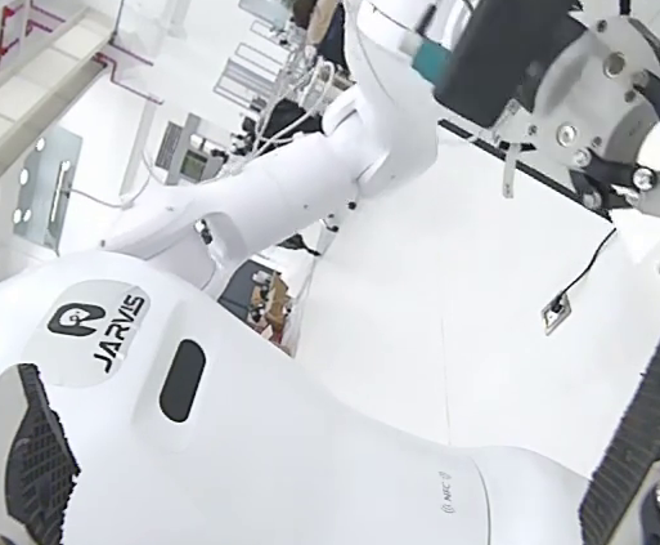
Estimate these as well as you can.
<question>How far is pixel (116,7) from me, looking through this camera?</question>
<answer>5005 millimeters</answer>
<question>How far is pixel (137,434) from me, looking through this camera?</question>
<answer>361 millimeters</answer>
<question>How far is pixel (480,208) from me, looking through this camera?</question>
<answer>2979 millimeters</answer>
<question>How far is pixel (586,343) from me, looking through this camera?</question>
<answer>1713 millimeters</answer>
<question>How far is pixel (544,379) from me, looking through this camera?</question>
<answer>1840 millimeters</answer>
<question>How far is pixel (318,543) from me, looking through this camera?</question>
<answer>407 millimeters</answer>
